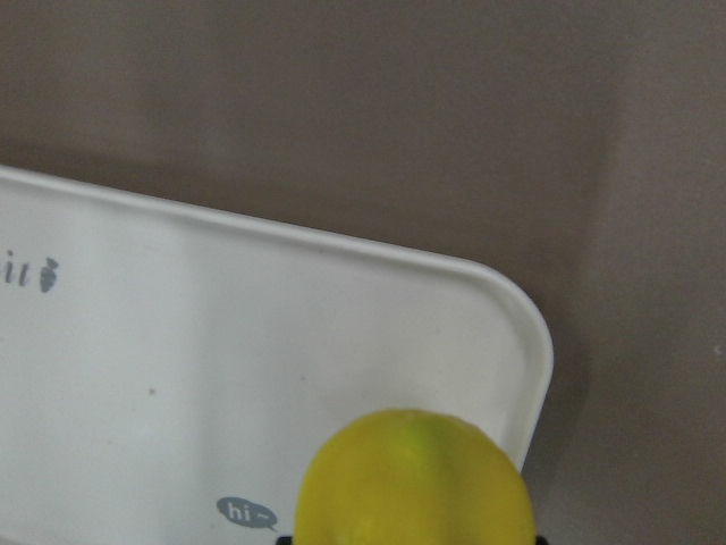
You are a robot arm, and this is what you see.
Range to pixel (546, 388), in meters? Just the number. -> 0.172
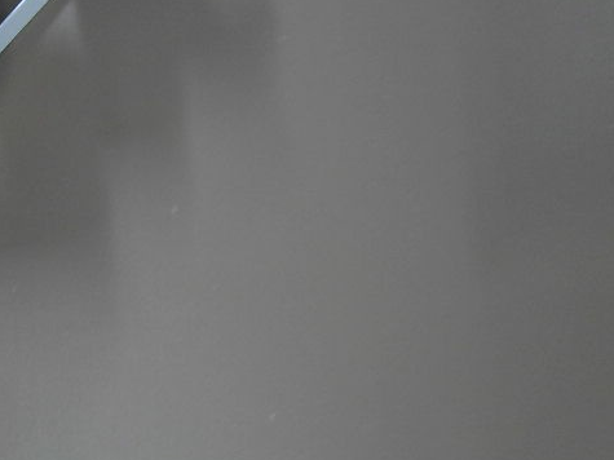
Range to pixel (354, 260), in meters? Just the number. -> 0.323
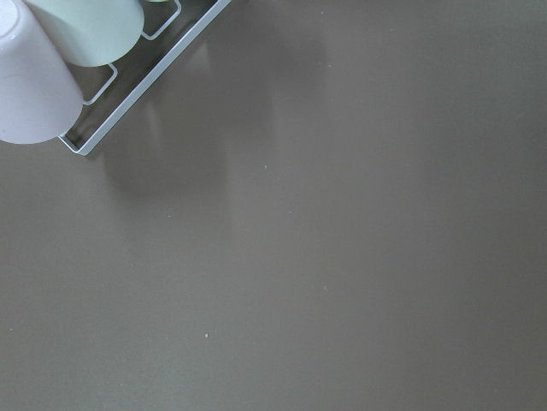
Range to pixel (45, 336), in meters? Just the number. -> 0.394
